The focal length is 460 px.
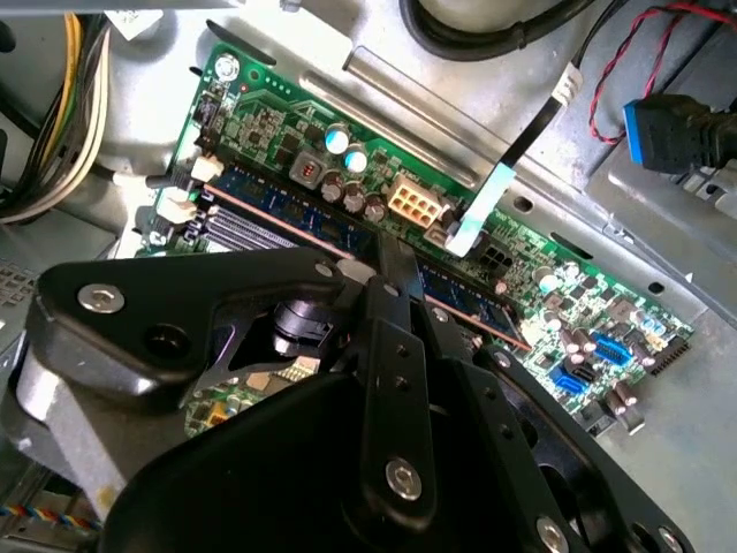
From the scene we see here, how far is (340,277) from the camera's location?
0.374 ft

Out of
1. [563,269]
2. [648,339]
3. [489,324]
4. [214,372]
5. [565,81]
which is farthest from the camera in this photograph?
[648,339]

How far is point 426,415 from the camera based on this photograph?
77 mm

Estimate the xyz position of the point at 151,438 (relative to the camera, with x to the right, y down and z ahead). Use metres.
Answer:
(-0.031, 0.023, 0.064)

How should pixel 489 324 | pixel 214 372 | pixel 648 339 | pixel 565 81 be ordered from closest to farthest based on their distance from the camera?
pixel 214 372
pixel 565 81
pixel 489 324
pixel 648 339

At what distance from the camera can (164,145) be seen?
0.173 meters

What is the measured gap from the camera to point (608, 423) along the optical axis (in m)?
0.237

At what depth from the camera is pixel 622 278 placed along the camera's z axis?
21.2 centimetres

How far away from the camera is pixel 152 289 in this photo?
7.7 cm

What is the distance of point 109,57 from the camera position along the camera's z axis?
0.158 m

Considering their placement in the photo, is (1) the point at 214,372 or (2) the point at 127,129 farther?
(2) the point at 127,129

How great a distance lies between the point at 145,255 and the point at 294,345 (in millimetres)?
113

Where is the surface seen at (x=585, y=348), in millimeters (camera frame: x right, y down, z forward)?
(100, 33, 208)

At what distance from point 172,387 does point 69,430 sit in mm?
16

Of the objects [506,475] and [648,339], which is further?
[648,339]

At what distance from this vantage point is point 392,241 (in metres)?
0.155

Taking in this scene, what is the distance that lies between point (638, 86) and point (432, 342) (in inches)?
5.58

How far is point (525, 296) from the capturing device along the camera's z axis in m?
0.205

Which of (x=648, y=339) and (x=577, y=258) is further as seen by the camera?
(x=648, y=339)

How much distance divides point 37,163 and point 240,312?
0.124 m

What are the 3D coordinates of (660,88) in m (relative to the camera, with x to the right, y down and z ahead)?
(0.114, -0.073, 0.175)

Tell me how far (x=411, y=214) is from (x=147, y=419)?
0.124m

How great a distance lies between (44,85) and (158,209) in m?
0.059
